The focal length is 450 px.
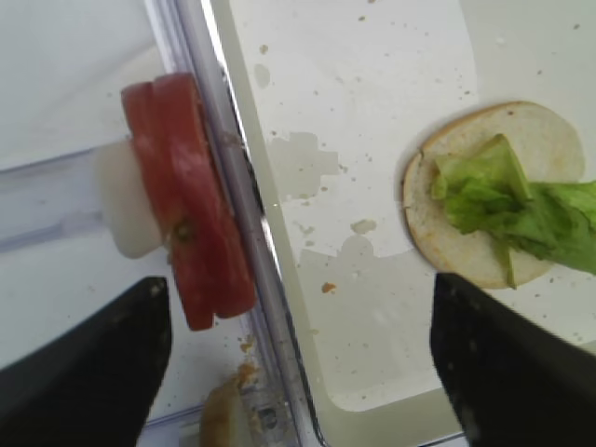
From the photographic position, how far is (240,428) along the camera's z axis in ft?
0.629

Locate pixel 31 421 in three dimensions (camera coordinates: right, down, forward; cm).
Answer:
(-3.5, 2.9, 6.0)

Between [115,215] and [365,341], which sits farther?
[365,341]

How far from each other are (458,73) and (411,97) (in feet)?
0.079

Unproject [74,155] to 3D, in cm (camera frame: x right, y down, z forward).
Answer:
(-9.6, -1.9, 19.6)

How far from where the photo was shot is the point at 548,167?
213 millimetres

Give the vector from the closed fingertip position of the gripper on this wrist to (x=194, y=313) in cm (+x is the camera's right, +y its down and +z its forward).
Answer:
(-3.9, 1.2, 4.4)

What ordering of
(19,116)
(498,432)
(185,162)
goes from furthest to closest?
(19,116)
(185,162)
(498,432)

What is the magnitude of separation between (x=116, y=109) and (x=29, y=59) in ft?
0.123

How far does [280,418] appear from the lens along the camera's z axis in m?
0.240

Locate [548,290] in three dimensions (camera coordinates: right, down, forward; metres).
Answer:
(0.132, 0.047, 0.245)

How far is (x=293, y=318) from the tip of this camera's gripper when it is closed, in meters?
0.110

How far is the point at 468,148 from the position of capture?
203 mm

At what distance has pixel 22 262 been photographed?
0.669 feet

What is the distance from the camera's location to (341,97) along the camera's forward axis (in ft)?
0.669

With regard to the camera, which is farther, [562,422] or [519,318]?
[519,318]

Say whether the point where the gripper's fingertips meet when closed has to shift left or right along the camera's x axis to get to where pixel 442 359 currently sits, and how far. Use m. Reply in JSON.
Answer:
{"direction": "right", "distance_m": 0.034}

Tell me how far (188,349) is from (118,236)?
0.331 ft

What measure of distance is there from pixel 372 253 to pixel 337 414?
0.091m

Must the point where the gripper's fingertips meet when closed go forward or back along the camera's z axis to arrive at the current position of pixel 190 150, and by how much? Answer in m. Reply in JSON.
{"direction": "forward", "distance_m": 0.021}

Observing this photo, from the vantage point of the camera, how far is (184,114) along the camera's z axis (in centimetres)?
14.3

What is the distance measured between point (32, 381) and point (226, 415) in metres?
0.123

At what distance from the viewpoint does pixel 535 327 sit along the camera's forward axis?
3.52 inches

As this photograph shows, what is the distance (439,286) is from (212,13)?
0.468 ft

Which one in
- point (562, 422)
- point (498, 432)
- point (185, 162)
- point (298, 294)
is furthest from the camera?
point (298, 294)

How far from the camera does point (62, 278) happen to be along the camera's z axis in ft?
0.683

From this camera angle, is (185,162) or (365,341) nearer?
(185,162)
